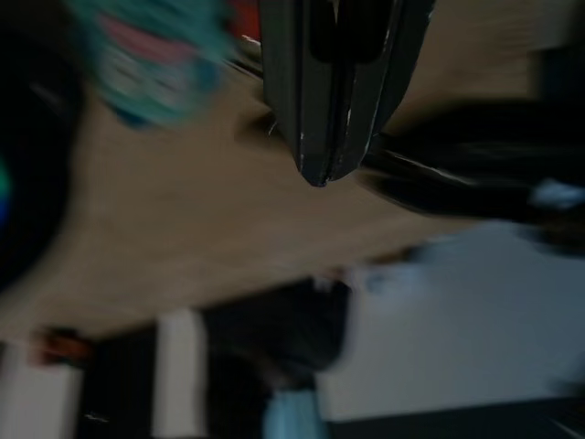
[INFO] pixel x=93, y=25 camera distance (metres): 0.201
[INFO] straight-line distance pixel x=282, y=17 to pixel x=81, y=36 (metres): 0.207
[INFO] pixel x=396, y=84 to pixel x=93, y=25 dist (metres): 0.203
[INFO] camera range to pixel x=378, y=58 (metres): 0.064
